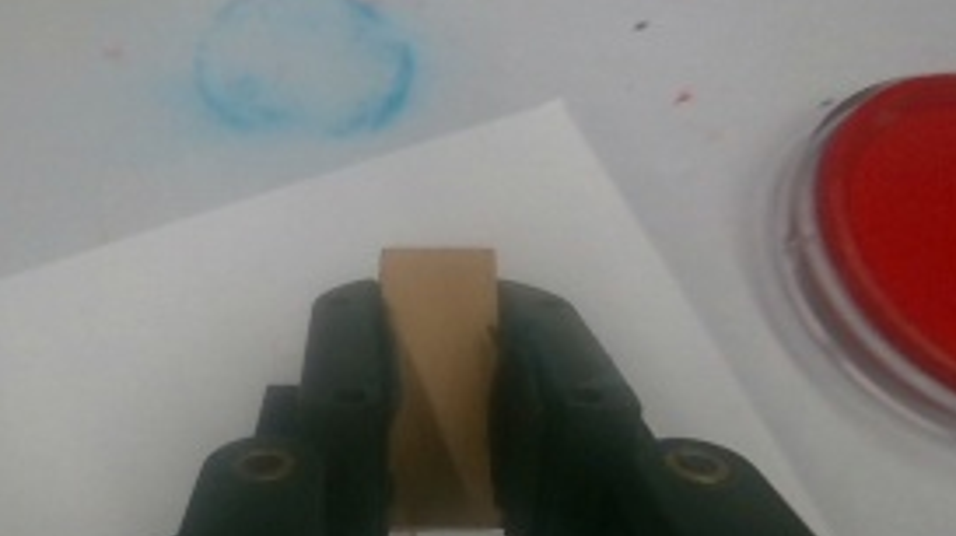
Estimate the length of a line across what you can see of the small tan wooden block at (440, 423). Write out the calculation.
Physical size ≈ 3.7 cm
Endpoints: (439, 249), (442, 526)
Size in pixels = √((442 - 439)² + (526 - 249)²) = 277 px
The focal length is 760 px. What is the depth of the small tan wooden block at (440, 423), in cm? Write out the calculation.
Depth = focal length · physical size / size in pixels = 760 · 3.7 / 277 = 10.2 cm
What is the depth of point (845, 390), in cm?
14.4
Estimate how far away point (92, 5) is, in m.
0.175
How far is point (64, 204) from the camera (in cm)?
15.4
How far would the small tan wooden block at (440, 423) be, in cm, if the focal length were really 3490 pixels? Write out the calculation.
Depth = focal length · physical size / size in pixels = 3490 · 3.7 / 277 = 46.6 cm
